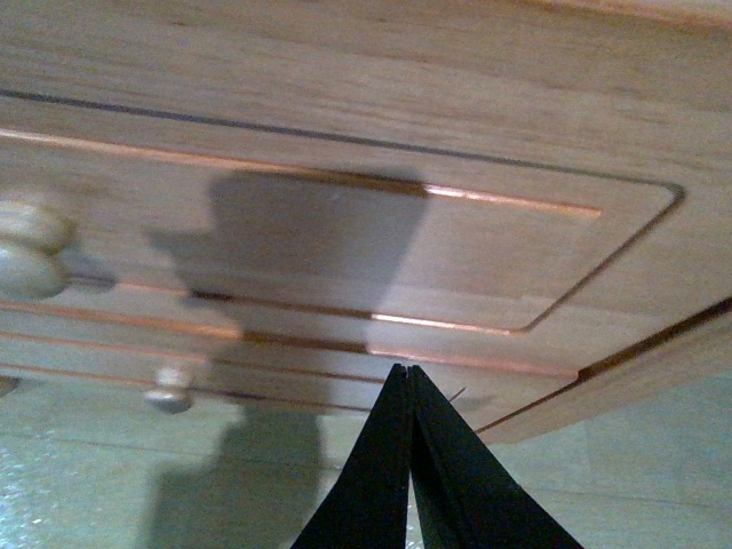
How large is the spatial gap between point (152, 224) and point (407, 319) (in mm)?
86

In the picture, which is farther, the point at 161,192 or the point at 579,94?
the point at 161,192

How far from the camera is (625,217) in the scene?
0.101 metres

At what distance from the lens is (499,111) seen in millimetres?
79

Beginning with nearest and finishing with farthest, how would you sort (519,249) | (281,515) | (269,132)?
(269,132)
(519,249)
(281,515)

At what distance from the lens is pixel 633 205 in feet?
0.319

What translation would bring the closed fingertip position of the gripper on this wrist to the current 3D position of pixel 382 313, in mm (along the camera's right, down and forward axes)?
(-2, -11, 55)

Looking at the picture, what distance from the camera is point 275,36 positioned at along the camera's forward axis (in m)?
0.070

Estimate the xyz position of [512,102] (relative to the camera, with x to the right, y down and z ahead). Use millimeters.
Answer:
(25, -30, 78)

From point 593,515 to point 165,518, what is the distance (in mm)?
405

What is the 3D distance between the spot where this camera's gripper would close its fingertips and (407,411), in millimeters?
18

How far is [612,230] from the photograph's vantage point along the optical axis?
0.105m

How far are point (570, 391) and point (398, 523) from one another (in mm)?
167

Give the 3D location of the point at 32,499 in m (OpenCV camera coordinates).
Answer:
(-0.299, 0.197, 0.405)

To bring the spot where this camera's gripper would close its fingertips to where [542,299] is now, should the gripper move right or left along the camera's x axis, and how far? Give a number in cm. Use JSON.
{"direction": "right", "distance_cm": 4.5}

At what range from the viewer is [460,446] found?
0.241 ft

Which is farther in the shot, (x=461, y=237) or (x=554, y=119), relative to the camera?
(x=461, y=237)

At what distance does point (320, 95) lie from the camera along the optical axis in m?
0.079

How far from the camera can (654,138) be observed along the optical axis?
82mm

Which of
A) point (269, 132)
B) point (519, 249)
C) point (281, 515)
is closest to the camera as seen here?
point (269, 132)

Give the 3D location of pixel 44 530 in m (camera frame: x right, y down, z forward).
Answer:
(-0.282, 0.219, 0.395)

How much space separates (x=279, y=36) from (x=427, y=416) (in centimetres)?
6.8

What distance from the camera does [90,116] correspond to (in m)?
0.086

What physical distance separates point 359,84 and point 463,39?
0.018m

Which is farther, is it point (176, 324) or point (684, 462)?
point (684, 462)

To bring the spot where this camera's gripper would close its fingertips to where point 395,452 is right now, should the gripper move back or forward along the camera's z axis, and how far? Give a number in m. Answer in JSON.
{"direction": "back", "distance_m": 0.028}

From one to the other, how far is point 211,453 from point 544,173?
0.436m
